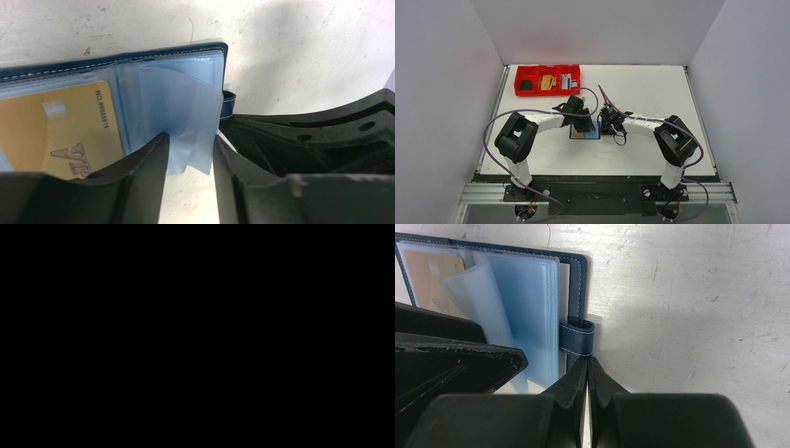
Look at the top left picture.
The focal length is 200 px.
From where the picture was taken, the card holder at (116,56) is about 11 centimeters away.
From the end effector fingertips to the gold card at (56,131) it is 8 centimeters.
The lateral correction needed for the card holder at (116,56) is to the left.
